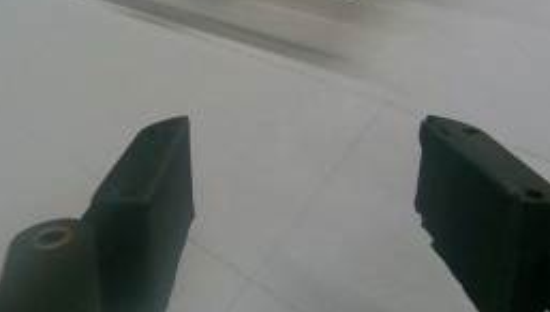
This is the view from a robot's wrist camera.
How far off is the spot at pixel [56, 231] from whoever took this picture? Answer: about 0.068 metres
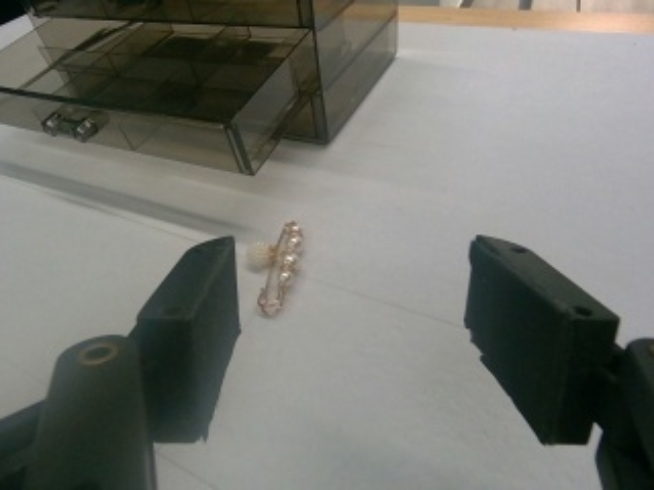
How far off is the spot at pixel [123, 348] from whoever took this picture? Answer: about 0.067 metres
